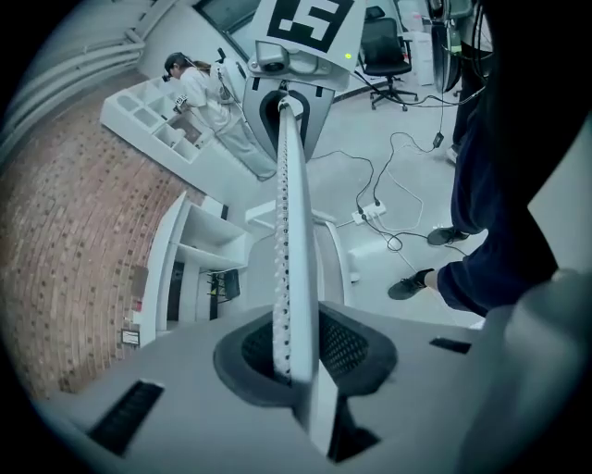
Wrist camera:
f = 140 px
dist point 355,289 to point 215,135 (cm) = 163.1
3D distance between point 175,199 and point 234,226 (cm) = 79.8
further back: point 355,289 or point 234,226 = point 234,226
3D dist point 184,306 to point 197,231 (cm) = 65.9
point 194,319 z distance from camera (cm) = 92.6
